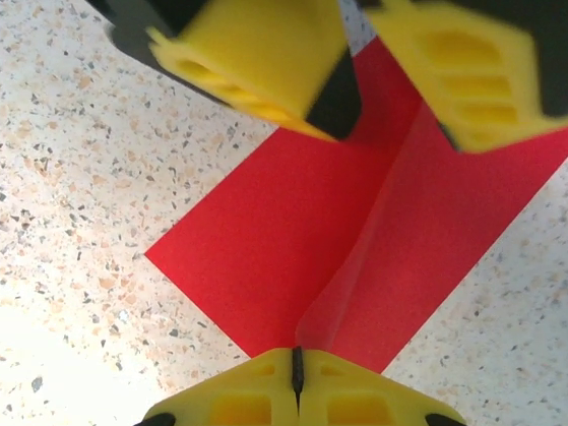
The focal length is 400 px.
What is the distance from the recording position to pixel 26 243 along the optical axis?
14.3 centimetres

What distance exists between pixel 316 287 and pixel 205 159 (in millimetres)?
66

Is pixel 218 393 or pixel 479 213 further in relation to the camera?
pixel 479 213

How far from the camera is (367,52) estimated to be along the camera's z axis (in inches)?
6.66

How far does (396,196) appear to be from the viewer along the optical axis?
6.41 inches

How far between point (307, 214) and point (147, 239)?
61 mm

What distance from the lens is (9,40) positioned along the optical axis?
0.15 m

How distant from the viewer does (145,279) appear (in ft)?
0.48

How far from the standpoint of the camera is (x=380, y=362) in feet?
0.50

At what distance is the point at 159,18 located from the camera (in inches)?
2.92

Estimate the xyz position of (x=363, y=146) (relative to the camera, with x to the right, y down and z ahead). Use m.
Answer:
(0.033, -0.027, 0.164)

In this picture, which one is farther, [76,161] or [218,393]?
[76,161]

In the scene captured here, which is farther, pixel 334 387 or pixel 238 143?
pixel 238 143

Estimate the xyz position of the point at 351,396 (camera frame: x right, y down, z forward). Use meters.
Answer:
(0.012, 0.032, 0.068)

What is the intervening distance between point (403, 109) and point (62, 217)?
0.462 ft

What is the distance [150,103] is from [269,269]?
0.259 feet

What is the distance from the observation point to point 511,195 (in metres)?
0.17

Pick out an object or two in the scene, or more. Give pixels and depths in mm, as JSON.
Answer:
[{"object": "red paper", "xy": [262, 240], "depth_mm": 154}]
